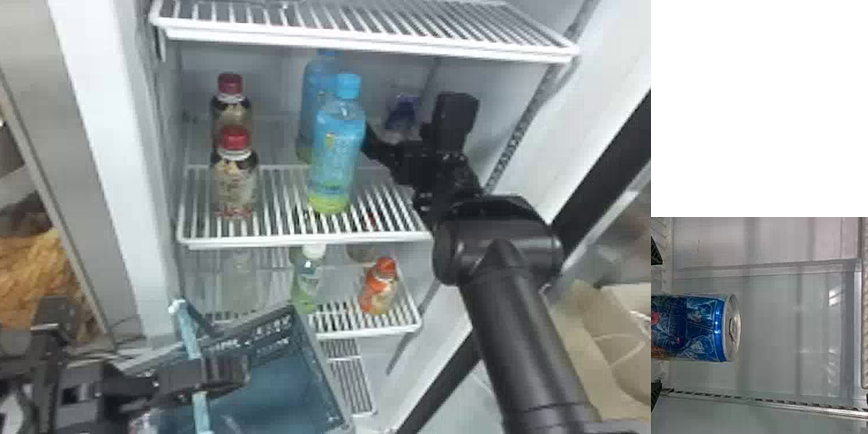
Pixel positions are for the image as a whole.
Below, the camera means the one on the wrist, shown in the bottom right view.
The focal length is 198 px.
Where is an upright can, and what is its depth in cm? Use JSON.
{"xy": [688, 328], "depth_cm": 12.9}
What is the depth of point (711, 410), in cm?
23.4
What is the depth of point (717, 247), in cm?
29.5
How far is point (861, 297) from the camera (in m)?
0.248
